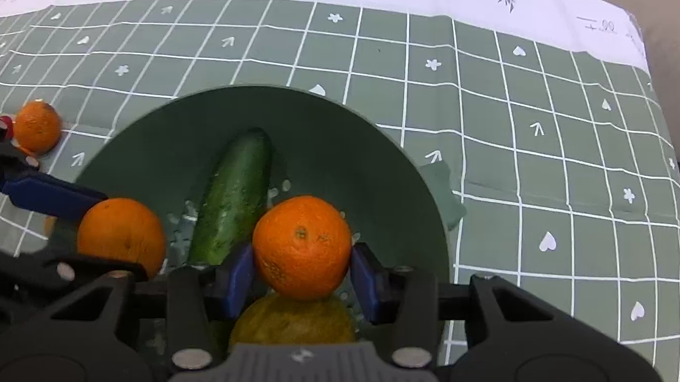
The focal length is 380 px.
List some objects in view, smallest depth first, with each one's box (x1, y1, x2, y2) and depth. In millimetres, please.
- yellow fruit: [229, 294, 355, 349]; 158 mm
- green cucumber: [188, 129, 273, 265]; 190 mm
- dark green bowl: [77, 86, 449, 282]; 208 mm

